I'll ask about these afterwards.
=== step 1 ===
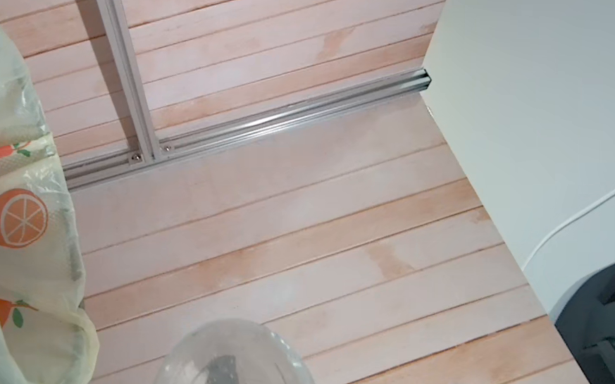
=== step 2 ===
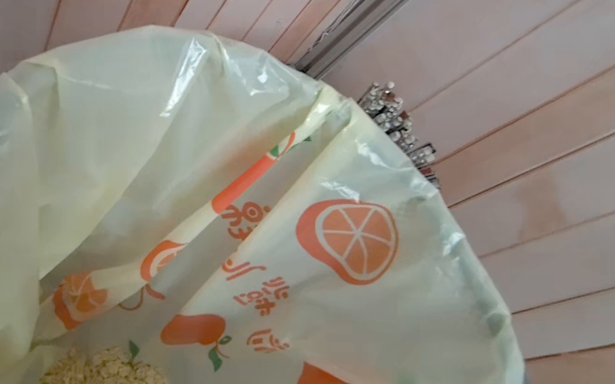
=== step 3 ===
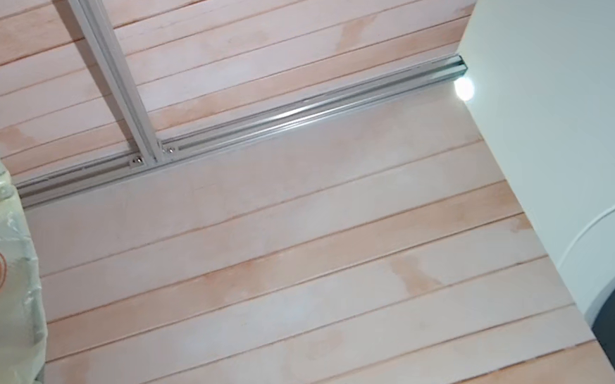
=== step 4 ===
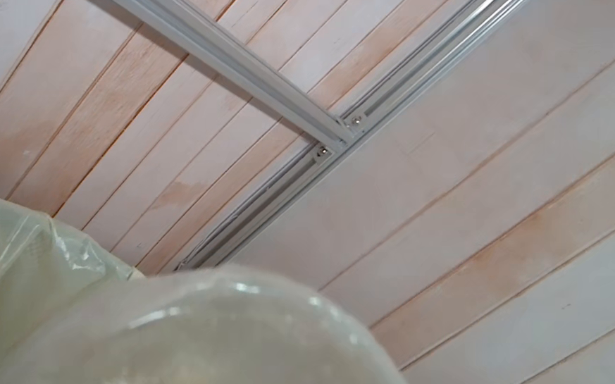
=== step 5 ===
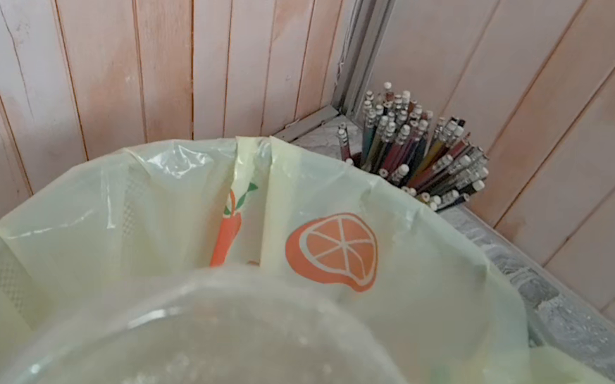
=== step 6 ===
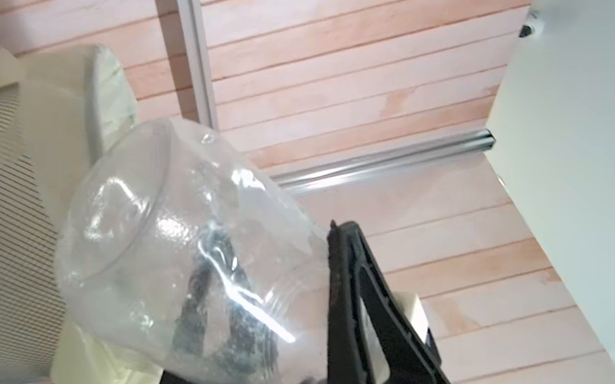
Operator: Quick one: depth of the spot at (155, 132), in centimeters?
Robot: 14.1
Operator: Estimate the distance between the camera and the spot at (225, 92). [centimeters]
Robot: 77.6
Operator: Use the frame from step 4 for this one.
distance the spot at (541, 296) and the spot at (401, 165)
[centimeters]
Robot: 20.1
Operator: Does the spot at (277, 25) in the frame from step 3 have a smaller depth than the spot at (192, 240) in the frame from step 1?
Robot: yes
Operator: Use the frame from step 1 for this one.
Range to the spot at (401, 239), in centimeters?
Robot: 90.1
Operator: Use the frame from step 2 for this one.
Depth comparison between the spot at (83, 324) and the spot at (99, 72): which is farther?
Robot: spot at (83, 324)
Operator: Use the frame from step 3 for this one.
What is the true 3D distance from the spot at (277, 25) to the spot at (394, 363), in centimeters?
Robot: 49.3
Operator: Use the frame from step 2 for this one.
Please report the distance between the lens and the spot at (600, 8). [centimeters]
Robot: 53.4
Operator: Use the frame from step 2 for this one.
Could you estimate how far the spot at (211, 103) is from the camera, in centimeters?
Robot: 20.2
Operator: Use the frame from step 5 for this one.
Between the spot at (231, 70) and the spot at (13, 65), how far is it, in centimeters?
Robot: 25.2
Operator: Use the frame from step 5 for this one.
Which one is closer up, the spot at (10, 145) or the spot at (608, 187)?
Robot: spot at (10, 145)
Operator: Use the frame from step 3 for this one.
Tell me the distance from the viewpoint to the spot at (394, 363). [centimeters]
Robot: 76.3
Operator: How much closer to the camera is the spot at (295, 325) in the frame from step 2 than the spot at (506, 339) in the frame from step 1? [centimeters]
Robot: 57.1
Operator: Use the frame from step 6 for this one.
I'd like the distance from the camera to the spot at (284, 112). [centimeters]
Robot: 86.5
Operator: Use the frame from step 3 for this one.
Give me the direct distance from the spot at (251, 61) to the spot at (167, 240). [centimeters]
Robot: 31.0
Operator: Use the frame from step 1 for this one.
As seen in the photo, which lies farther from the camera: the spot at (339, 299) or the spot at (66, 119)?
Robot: spot at (339, 299)
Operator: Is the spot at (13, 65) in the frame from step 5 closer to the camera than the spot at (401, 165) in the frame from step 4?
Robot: yes
